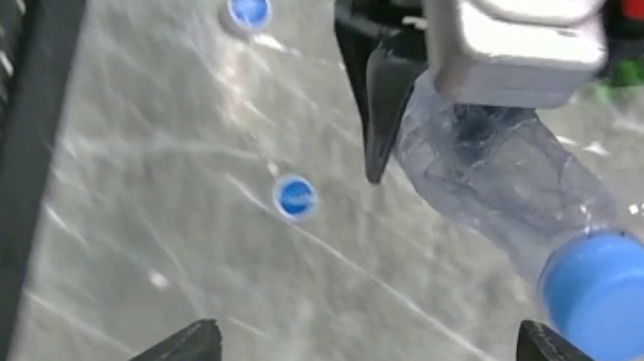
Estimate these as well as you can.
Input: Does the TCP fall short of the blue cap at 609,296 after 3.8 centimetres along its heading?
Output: No
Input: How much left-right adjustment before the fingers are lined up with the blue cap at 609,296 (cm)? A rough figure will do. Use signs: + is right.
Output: 6
